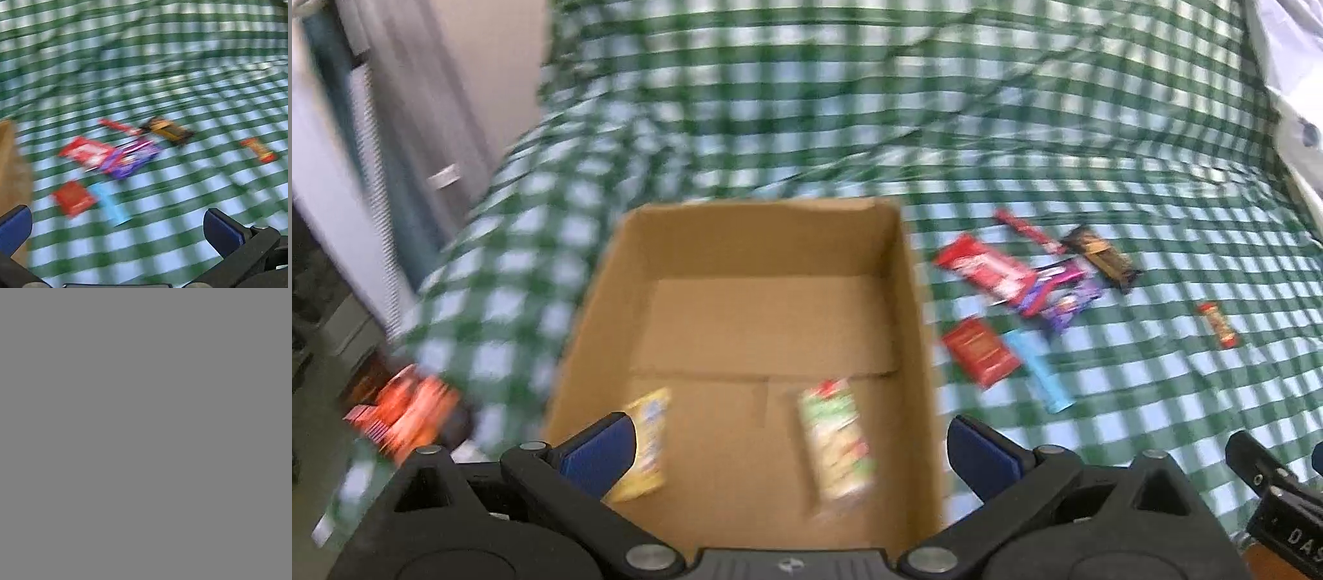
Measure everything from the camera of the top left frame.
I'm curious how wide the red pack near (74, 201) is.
Approx. 5.7 cm.

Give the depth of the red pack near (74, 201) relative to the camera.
Approx. 45.5 cm.

